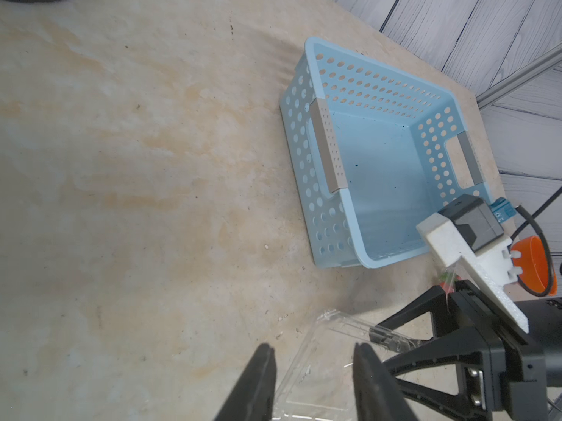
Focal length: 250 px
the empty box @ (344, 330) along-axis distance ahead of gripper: 11.9 centimeters.
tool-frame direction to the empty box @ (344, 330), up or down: Down.
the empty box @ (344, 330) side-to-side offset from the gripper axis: Right: 4.2 centimeters.
